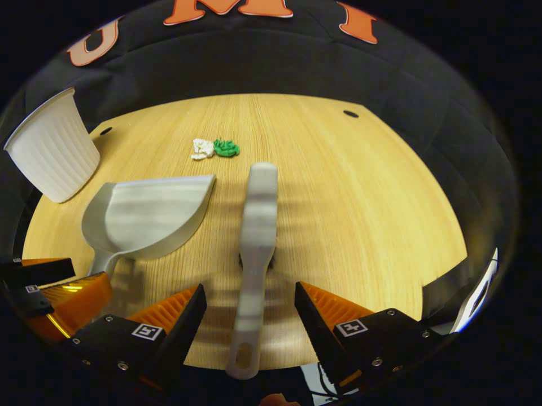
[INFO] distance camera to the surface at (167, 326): 3 inches.
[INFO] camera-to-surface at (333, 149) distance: 13 inches.
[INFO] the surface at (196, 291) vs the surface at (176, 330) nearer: The surface at (176, 330).
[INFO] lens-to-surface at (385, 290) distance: 7 inches.
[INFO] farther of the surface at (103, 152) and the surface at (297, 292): The surface at (103, 152).
